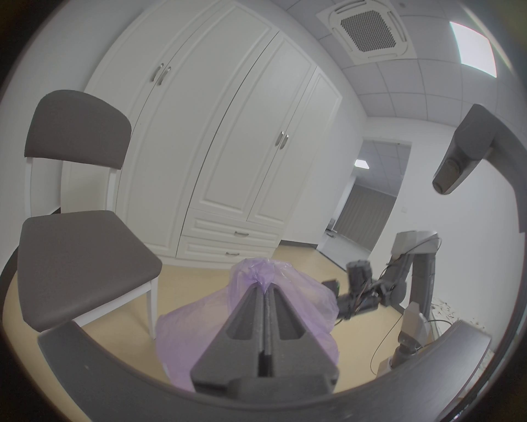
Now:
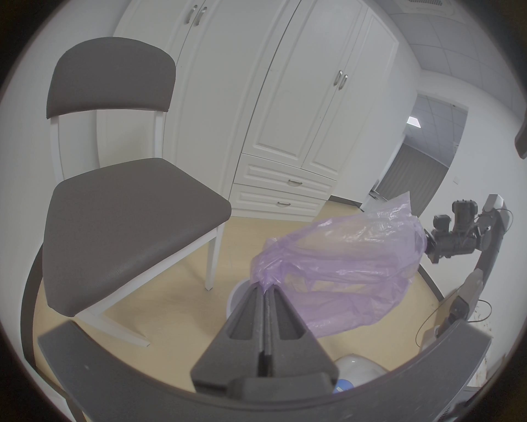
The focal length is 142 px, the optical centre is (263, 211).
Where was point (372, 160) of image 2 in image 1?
[323, 205]
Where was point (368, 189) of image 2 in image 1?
[323, 229]
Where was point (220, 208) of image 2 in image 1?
[152, 264]
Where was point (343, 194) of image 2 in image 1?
[295, 238]
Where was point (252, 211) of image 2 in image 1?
[201, 262]
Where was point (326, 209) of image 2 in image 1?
[279, 254]
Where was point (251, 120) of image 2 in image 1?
[198, 178]
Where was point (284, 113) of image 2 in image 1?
[229, 171]
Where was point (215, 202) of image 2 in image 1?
[148, 260]
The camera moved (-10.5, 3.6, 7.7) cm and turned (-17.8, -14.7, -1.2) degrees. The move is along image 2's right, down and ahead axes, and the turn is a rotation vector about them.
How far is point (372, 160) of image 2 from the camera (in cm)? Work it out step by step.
In image 1: (323, 205)
Lens distortion: too large to triangulate
Depth by eye ≈ 175.6 cm
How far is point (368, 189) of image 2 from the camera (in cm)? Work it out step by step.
In image 1: (323, 229)
Lens distortion: too large to triangulate
Depth by eye ≈ 214.1 cm
